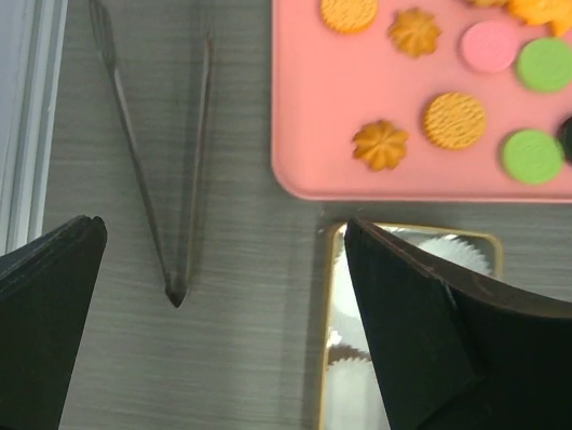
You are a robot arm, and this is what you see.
Operator: Moving the orange flower cookie at column 380, row 143 away from the photo's centre by pulling: which side is the puller on, right or left?
Robot: right
Operator: Would at least one of these be false in the camera view: 'the orange flower cookie at column 380, row 143 is right of the gripper', 'the gripper is left of the orange flower cookie at column 380, row 143'?
Robot: no
Operator: To centre the round orange cookie at column 454, row 117, which direction would be counterproductive to pan, left or right?
Robot: left
